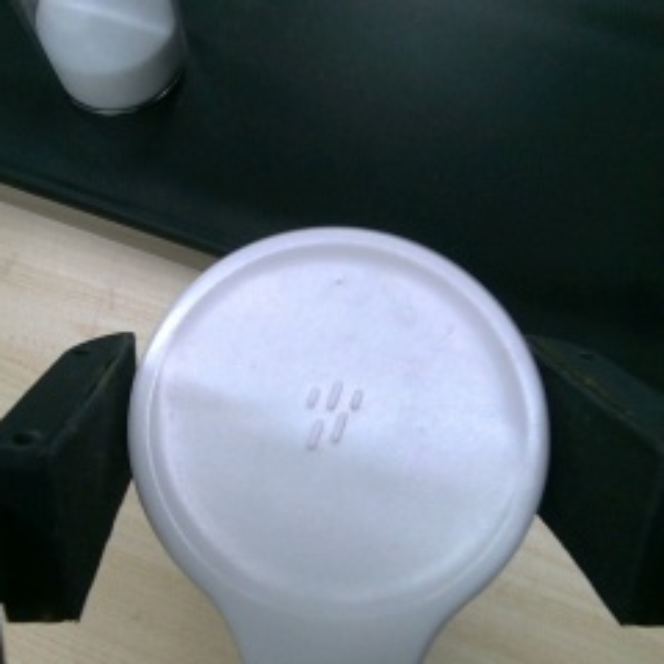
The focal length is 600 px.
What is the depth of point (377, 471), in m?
0.072
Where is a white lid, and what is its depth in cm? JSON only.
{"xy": [338, 449], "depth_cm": 7.4}
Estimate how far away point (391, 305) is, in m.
0.079
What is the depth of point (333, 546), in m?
0.070
